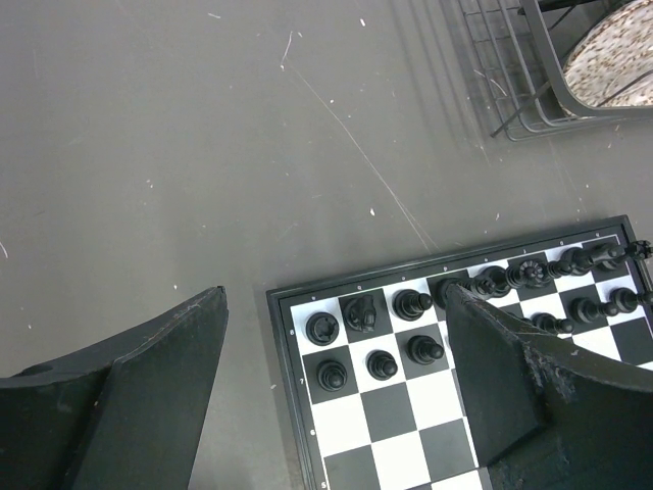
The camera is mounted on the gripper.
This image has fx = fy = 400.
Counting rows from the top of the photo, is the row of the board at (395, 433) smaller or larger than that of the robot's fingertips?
larger
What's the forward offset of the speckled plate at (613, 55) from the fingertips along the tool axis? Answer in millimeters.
around 224 mm
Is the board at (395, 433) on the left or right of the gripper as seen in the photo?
right
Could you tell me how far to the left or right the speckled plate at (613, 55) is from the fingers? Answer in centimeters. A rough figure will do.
right 21 cm
